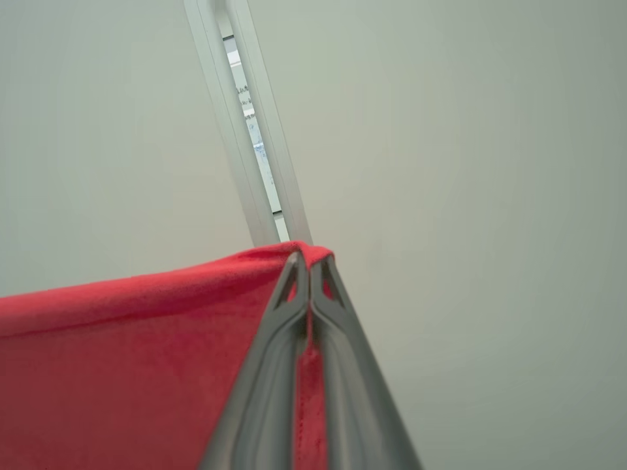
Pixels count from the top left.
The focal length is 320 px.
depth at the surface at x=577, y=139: 42.8 centimeters.
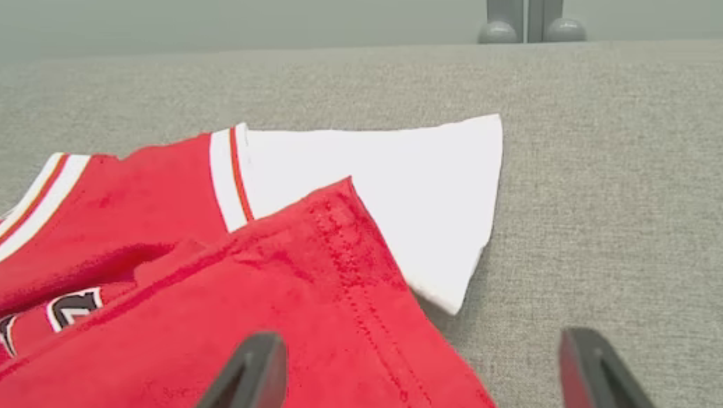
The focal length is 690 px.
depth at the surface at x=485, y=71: 38.7 centimeters.
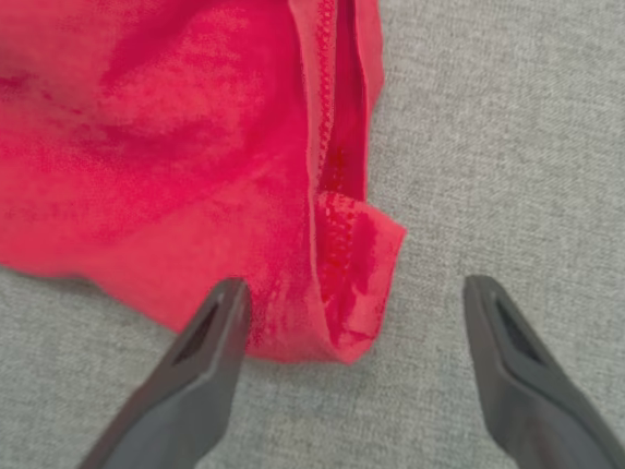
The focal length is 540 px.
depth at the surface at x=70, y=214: 13.7 centimeters.
